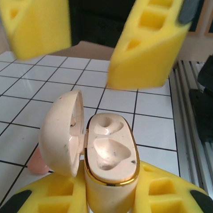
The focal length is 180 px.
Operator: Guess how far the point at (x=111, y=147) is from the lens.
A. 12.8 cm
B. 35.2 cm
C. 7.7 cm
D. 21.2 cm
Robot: C. 7.7 cm
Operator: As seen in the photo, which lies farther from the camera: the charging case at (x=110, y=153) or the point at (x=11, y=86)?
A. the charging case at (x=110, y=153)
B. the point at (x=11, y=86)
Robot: B. the point at (x=11, y=86)
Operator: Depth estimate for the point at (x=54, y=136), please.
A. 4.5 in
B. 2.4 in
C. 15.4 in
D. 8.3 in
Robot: B. 2.4 in
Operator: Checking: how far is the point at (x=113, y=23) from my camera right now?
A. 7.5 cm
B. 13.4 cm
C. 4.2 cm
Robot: B. 13.4 cm
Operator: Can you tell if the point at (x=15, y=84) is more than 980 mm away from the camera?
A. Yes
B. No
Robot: B. No
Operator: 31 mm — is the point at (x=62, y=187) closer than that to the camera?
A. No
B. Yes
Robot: A. No
